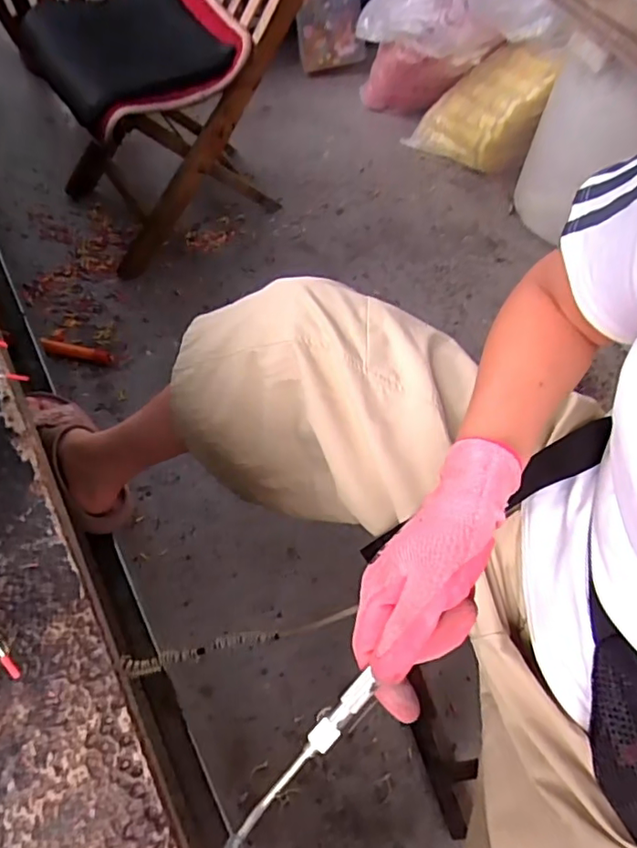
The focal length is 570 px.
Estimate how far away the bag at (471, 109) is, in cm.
141.1
